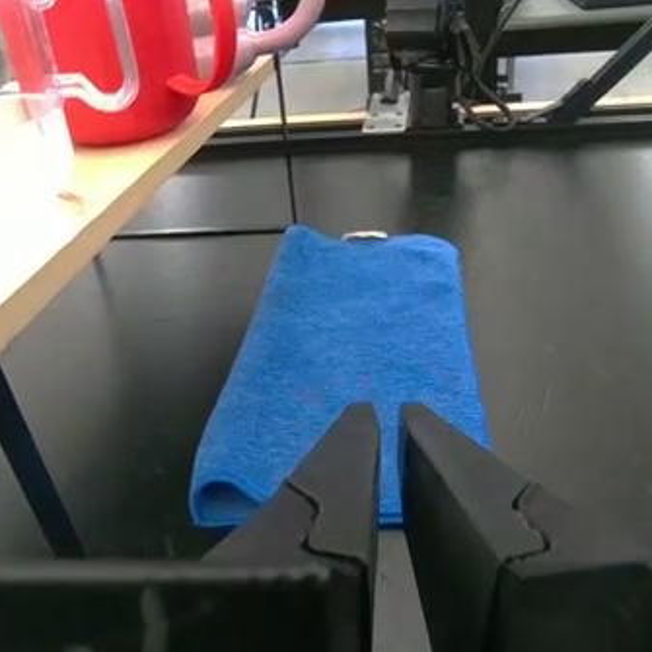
Prompt: Gripper needs to face the handle at pixel (76, 86). What's the shift across and up/down (centimetres)? Number only. Count right and up as positive.
Response: [-9.5, +5.9]

Prompt: Along the approach axis only, how far from the fingertips to the handle at pixel (76, 86) (centimetres)? Number only.
Response: 12.6

